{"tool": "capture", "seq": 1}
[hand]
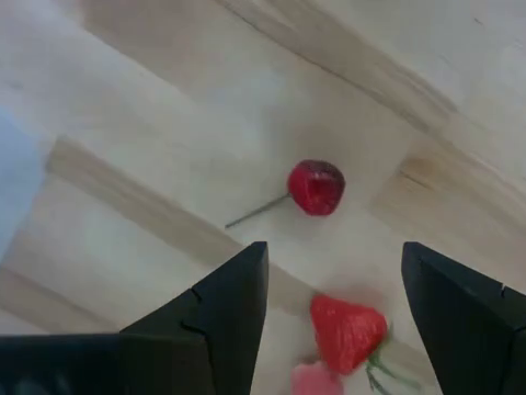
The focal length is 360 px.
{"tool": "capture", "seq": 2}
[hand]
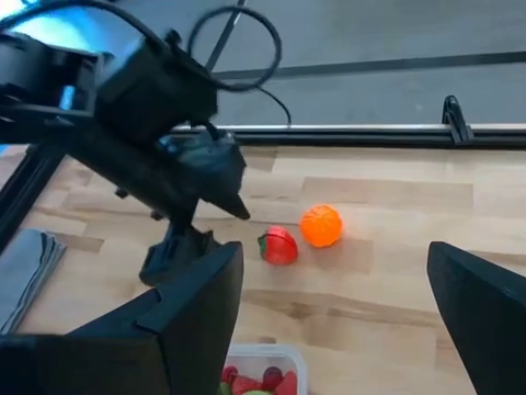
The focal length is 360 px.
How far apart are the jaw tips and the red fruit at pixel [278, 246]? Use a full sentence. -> The distance separating the red fruit at pixel [278, 246] from the fingertips is 327 mm.
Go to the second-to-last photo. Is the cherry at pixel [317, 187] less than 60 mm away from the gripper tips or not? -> yes
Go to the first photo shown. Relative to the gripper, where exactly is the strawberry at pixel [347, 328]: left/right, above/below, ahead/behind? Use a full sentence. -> The move that takes the tool tip to the strawberry at pixel [347, 328], in its own frame, is 5 mm to the right, 47 mm down and 24 mm forward.
